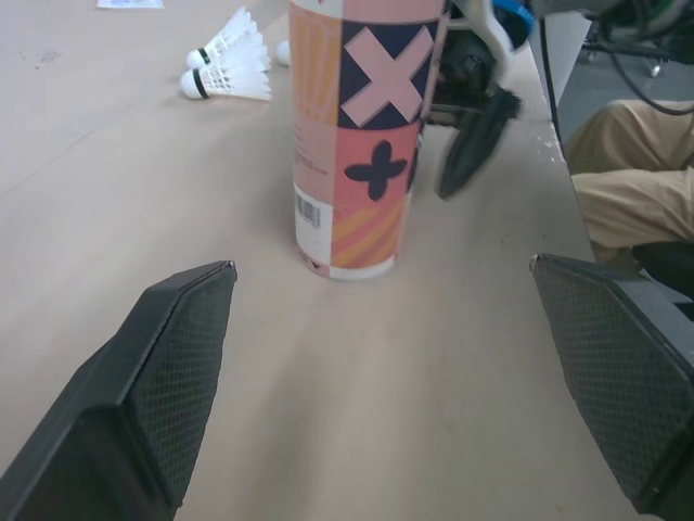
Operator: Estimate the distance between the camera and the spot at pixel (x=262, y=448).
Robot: 166 millimeters.
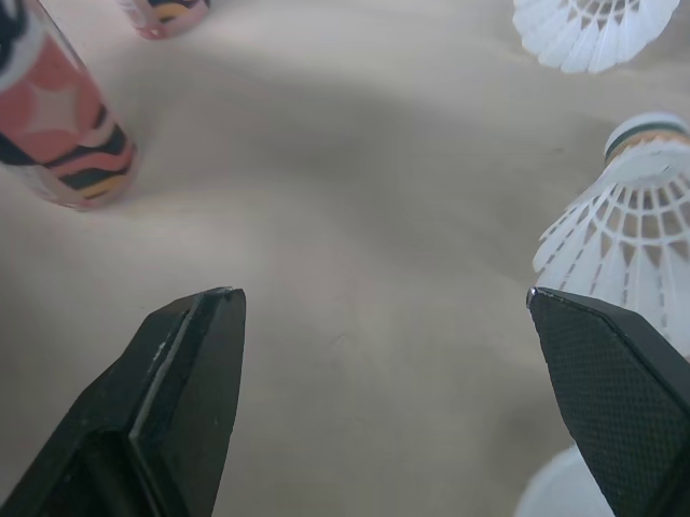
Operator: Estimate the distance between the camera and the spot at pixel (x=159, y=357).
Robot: 64 millimeters.
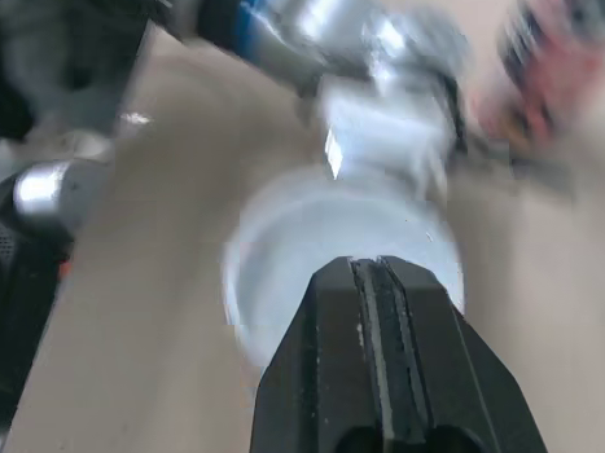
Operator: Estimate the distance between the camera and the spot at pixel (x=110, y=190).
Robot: 315 millimeters.
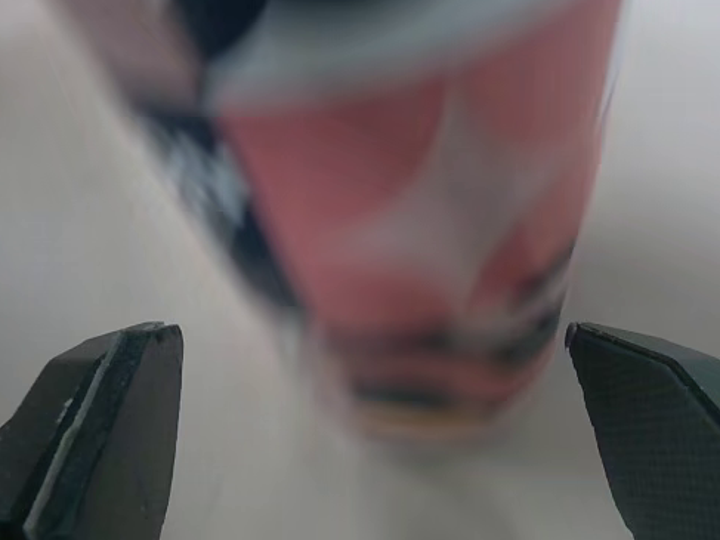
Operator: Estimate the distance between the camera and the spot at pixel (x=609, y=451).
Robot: 88 millimeters.
